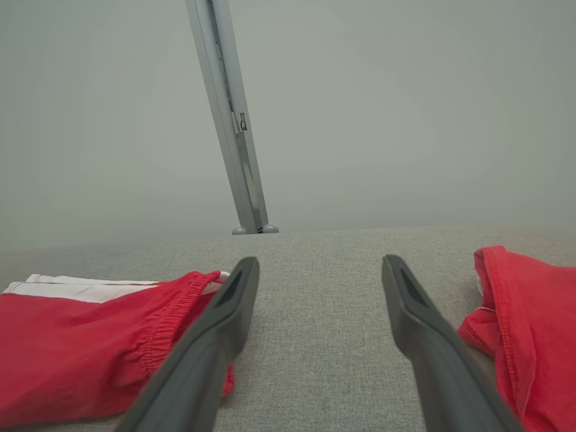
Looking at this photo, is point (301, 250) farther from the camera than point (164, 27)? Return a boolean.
False
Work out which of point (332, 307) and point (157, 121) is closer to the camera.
point (332, 307)
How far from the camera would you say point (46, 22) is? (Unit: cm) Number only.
65.3
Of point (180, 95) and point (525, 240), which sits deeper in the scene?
point (180, 95)
